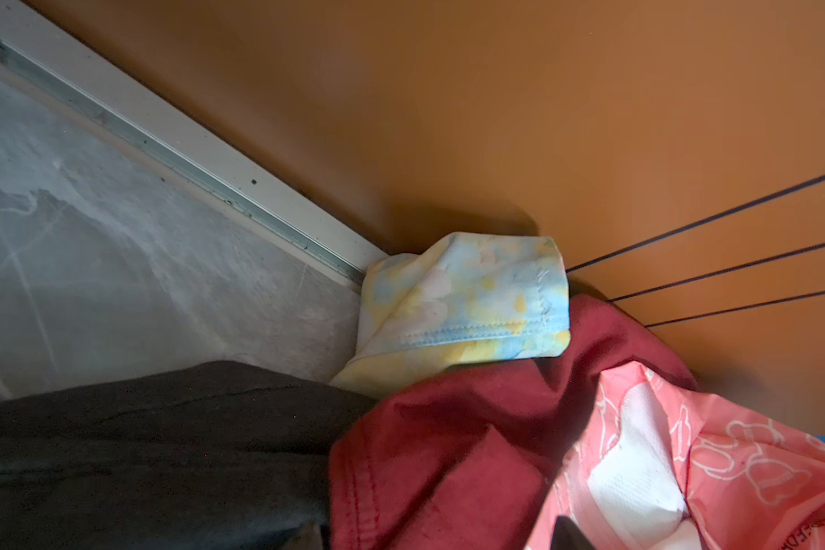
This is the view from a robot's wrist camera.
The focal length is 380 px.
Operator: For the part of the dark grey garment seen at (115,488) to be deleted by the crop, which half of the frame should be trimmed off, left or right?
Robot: left
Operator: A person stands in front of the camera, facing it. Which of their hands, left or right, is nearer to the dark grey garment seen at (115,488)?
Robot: right
